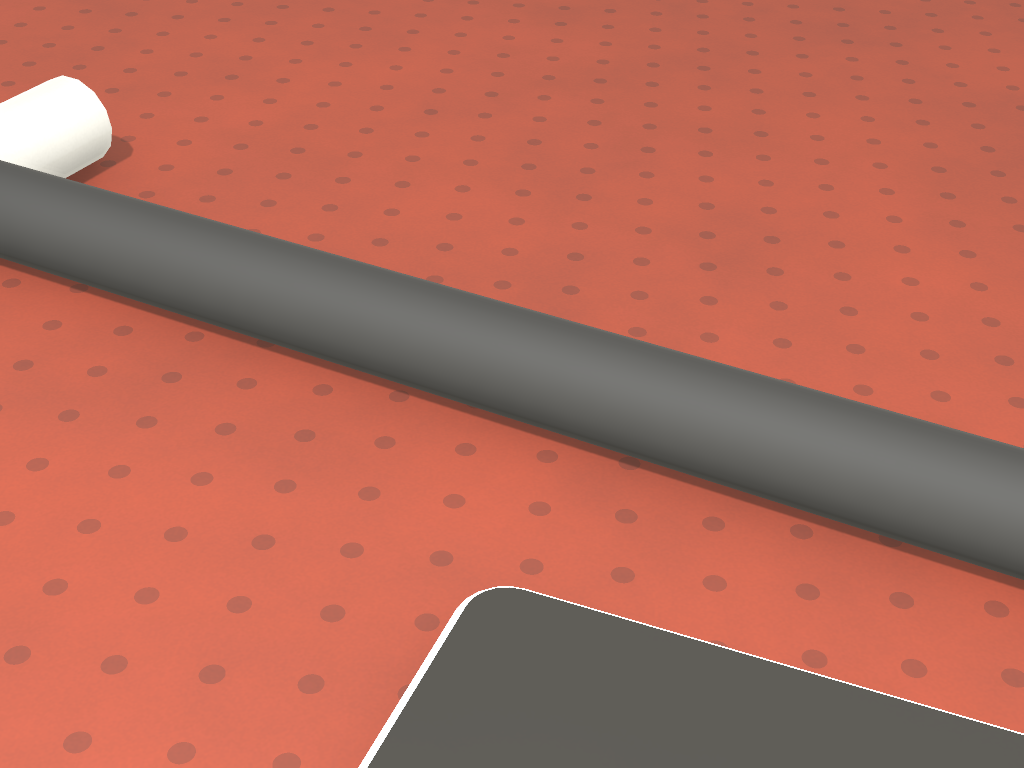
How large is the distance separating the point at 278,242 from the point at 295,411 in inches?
1.69

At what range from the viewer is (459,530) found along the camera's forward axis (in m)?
0.283

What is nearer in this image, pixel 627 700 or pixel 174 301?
pixel 627 700

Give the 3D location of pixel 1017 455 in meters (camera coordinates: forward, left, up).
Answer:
(0.267, -0.098, -0.014)

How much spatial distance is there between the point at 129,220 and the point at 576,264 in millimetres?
118

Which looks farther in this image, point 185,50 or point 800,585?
point 185,50

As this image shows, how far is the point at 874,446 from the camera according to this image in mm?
271

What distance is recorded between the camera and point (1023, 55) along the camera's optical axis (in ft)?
1.689

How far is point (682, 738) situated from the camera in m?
0.229

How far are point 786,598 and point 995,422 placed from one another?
8.4 cm

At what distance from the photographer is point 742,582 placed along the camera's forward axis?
272mm

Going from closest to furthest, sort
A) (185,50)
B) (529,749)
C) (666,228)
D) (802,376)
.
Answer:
(529,749) → (802,376) → (666,228) → (185,50)

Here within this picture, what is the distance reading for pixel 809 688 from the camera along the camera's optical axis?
23.8cm

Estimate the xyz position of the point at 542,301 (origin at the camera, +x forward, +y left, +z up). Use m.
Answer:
(0.359, -0.008, 0.022)

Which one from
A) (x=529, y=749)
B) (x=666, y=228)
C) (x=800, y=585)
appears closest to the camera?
(x=529, y=749)

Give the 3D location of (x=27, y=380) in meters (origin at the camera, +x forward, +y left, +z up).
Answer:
(0.324, 0.114, 0.001)

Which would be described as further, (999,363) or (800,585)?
(999,363)

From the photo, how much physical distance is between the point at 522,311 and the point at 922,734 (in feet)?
0.412

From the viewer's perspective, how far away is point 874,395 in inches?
12.89

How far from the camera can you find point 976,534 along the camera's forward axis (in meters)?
0.264

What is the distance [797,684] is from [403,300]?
0.411 feet

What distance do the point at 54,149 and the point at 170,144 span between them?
4.8 cm

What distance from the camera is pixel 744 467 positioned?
281mm
